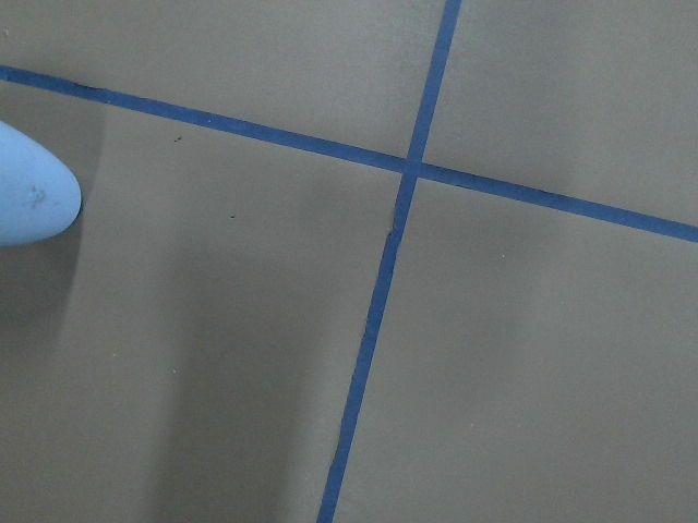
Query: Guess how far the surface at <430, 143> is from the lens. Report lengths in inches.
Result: Approximately 13 inches.
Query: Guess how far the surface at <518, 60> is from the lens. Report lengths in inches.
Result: Approximately 13 inches.
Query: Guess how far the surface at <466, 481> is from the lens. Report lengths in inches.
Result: Approximately 13 inches.
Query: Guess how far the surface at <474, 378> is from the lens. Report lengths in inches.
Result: Approximately 13 inches.
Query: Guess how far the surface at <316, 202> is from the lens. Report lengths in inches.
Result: Approximately 13 inches.
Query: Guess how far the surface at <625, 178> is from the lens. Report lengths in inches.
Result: Approximately 13 inches.
